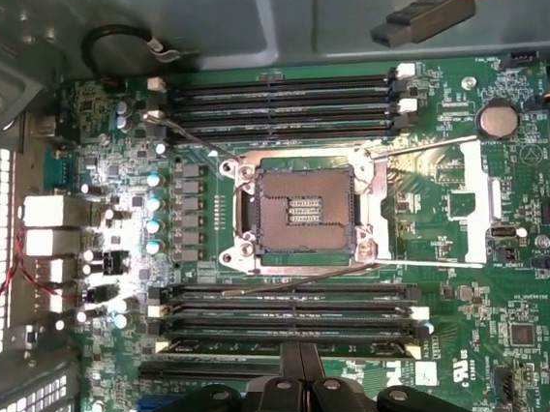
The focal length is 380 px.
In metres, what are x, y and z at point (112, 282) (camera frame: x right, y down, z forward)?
(-0.104, 0.049, 0.241)

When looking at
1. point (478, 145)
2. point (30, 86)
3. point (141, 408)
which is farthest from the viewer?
point (141, 408)

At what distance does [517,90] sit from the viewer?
0.739 ft

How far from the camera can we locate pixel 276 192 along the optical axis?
0.233 metres

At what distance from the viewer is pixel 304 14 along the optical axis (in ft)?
0.623

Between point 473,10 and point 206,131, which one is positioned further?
point 206,131

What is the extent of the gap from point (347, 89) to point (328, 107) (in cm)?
1.6

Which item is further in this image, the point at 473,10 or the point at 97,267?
the point at 97,267

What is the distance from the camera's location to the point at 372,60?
0.762 feet

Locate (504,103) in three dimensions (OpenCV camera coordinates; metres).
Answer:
(0.132, -0.060, 0.220)

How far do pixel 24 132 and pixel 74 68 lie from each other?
51 mm

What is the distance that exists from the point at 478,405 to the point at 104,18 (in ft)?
0.953

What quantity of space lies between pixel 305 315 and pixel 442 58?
176mm

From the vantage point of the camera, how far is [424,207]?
225mm

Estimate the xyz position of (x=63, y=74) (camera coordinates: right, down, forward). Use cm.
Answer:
(-13.9, -8.6, 24.7)

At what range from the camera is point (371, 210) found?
0.219 meters

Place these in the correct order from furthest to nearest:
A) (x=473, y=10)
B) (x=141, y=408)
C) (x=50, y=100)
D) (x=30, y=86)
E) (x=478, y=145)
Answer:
(x=50, y=100) → (x=141, y=408) → (x=30, y=86) → (x=478, y=145) → (x=473, y=10)

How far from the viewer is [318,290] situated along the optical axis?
0.738 feet

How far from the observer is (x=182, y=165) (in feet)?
0.795

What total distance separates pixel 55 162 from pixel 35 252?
2.39 inches

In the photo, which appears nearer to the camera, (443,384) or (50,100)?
(443,384)

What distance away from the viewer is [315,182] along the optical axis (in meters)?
0.231

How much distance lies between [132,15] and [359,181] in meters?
0.152
